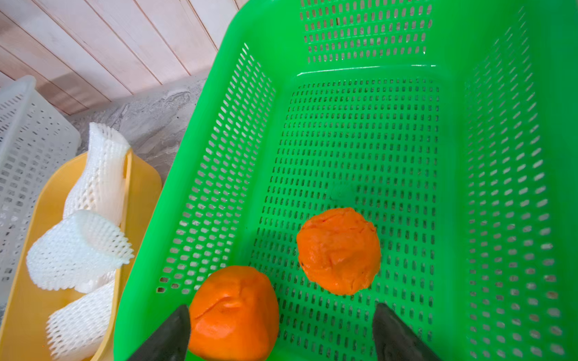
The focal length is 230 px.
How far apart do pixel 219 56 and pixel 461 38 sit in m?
0.234

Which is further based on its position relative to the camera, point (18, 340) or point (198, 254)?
point (18, 340)

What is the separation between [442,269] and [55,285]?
0.374 m

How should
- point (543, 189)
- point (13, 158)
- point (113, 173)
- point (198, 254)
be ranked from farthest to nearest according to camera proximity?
point (13, 158) → point (113, 173) → point (198, 254) → point (543, 189)

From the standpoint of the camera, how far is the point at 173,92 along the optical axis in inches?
16.20

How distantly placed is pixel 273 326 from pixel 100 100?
573mm

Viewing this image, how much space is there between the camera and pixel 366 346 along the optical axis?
189 millimetres

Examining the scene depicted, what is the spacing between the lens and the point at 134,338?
16.0cm

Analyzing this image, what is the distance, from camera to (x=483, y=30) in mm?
205

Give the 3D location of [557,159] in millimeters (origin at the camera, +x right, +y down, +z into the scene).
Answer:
(141, -10, 125)

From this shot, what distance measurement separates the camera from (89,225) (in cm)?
18.8

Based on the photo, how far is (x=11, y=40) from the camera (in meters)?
0.385

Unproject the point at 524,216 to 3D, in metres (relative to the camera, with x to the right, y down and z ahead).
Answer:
(0.142, 0.020, 0.143)

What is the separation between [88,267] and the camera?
0.210 metres

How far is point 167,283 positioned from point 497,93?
11.67 inches

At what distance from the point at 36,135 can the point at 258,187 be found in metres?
0.381

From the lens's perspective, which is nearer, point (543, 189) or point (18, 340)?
point (543, 189)

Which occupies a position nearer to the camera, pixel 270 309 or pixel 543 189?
pixel 543 189

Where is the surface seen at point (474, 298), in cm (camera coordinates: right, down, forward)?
(13.5, 8.0, 17.0)

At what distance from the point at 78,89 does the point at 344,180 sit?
0.568m

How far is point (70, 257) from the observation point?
0.665 ft

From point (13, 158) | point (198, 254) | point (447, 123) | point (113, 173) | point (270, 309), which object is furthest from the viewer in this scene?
point (13, 158)

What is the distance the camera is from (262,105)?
0.920 feet
